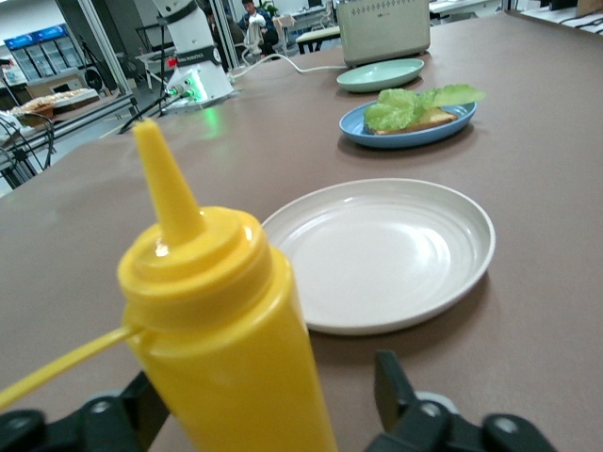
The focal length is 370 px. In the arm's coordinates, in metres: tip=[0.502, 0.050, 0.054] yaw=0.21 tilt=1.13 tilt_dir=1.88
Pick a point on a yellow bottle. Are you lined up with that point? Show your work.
Yellow bottle: pixel (222, 348)
Where the gripper would land if lowered vertically: (310, 432)
Offset right in the picture ≈ 0.009 m, after correcting for the viewing angle (in raw pixels, the point is left of the landing spot)
Offset up in the picture ≈ -0.054 m, after correcting for the viewing angle (in raw pixels, the point is above the landing spot)
Picture right, in the arm's axes = (cos(yaw), sin(yaw)) = (cos(0.21), sin(0.21)) = (0.978, 0.208)
Picture up, in the arm's axes = (-sin(yaw), cos(yaw)) = (-0.208, 0.978)
Move = offset right × picture right + offset up × picture up = 0.009 × (0.978, 0.208) + (-0.054) × (-0.208, 0.978) = (0.020, -0.051) m
Target = tip + move = (0.502, 0.050) + (0.020, -0.051) = (0.522, -0.001) m
Length of the move = √(0.020² + (-0.051)²) = 0.055 m
Lined up (within 0.02 m)? 0.055 ≥ 0.02, so no
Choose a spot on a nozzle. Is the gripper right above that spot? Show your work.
Nozzle: pixel (176, 209)
Where the gripper would land if lowered vertically: (310, 432)
Offset right in the picture ≈ 0.004 m
Offset up in the picture ≈ -0.035 m, after correcting for the viewing angle (in raw pixels, the point is above the landing spot)
Picture right, in the arm's axes = (cos(yaw), sin(yaw)) = (cos(0.21), sin(0.21)) = (0.978, 0.208)
Picture up, in the arm's axes = (-sin(yaw), cos(yaw)) = (-0.208, 0.978)
Move = offset right × picture right + offset up × picture up = 0.004 × (0.978, 0.208) + (-0.035) × (-0.208, 0.978) = (0.011, -0.033) m
Target = tip + move = (0.502, 0.050) + (0.011, -0.033) = (0.513, 0.017) m
Length of the move = √(0.011² + (-0.033)²) = 0.035 m
Lined up (within 0.02 m)? 0.035 ≥ 0.02, so no
